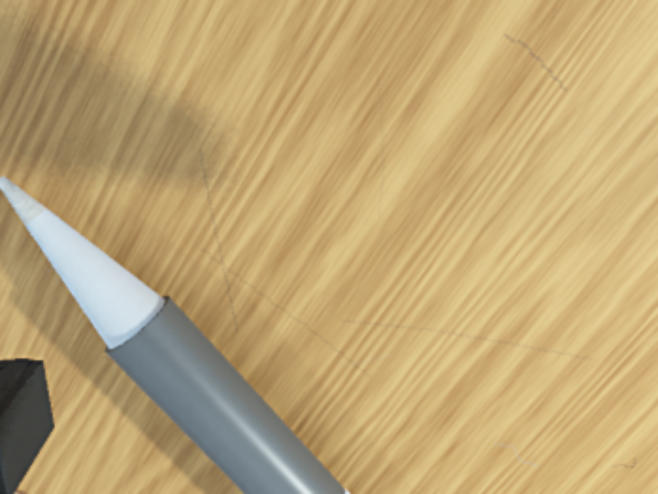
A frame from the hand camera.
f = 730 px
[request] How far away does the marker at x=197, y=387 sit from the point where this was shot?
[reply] Approximately 6.3in.
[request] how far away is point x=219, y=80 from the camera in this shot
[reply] Approximately 6.0in.
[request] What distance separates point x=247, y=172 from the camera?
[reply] Approximately 6.3in.
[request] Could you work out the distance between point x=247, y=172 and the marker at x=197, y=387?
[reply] Approximately 1.9in.
